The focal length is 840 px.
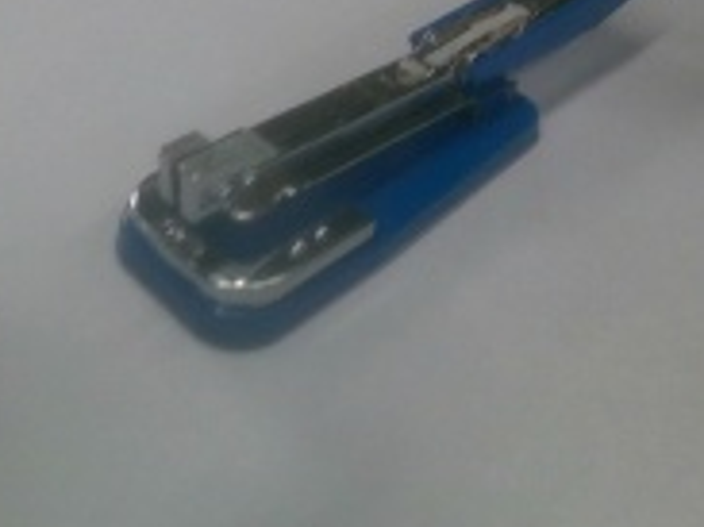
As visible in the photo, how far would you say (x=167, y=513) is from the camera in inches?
6.78

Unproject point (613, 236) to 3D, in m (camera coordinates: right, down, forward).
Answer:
(0.072, -0.008, 0.242)

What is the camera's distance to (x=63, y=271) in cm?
21.4

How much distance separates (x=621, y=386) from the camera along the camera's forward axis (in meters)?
0.206

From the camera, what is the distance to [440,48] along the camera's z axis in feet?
0.813

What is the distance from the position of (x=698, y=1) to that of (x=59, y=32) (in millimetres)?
254

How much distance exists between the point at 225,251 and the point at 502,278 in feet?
0.246

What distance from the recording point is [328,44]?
0.995 feet

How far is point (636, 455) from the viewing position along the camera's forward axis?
0.194 metres

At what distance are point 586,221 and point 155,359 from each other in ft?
0.421

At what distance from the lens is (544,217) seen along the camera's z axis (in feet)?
0.806

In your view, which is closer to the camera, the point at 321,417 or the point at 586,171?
the point at 321,417

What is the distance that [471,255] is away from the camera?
23.2 cm

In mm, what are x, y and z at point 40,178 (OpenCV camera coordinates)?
(-93, -25, 239)

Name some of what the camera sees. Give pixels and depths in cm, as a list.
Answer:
- stapler [355,178]: 22.3 cm

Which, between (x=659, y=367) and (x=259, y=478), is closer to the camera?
(x=259, y=478)

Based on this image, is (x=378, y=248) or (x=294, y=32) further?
(x=294, y=32)

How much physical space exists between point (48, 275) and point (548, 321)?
129 millimetres
